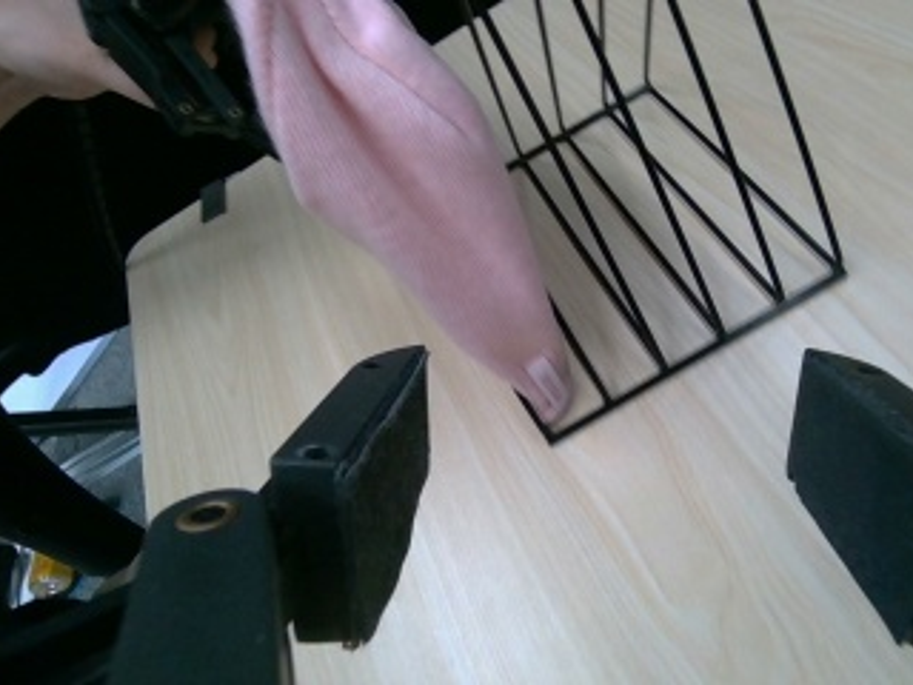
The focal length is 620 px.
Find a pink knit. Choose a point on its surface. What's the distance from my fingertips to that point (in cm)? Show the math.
Where the fingertips would meet: pixel (598, 378), depth ≈ 11.2 cm
Pink knit: pixel (380, 135), depth ≈ 19.7 cm
Forward = object depth - fingertip depth = 19.7 - 11.2 = 8.5 cm
Right of the fingertips ≈ -6.2 cm
Down from the fingertips ≈ -7.2 cm
Distance = sqrt(forward^2 + right^2 + down^2) = sqrt(8.5^2 + (-6.2)^2 + (-7.2)^2) = 12.7 cm
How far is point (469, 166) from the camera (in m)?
0.206
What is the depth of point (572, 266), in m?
0.345
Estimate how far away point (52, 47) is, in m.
0.315
